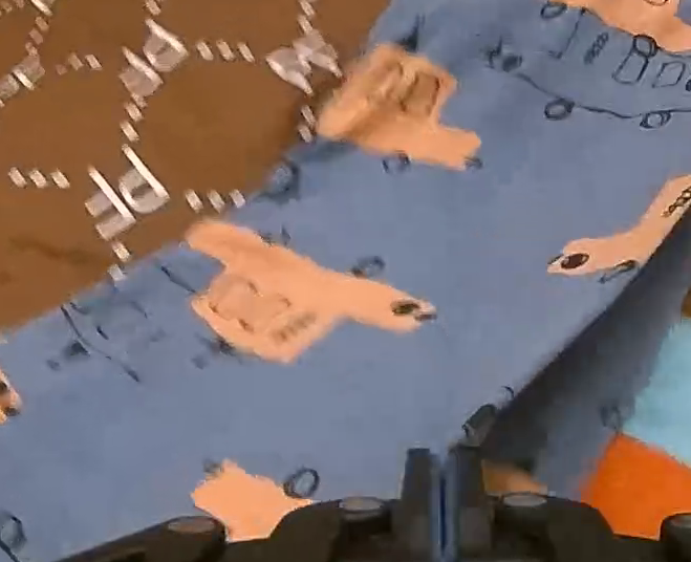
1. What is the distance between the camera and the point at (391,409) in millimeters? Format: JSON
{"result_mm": 222}
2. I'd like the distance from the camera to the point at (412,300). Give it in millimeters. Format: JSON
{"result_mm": 251}
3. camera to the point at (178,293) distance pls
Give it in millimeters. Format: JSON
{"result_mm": 273}
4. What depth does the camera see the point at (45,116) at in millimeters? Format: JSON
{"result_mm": 323}
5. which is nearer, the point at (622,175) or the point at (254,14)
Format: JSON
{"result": "point at (622,175)"}
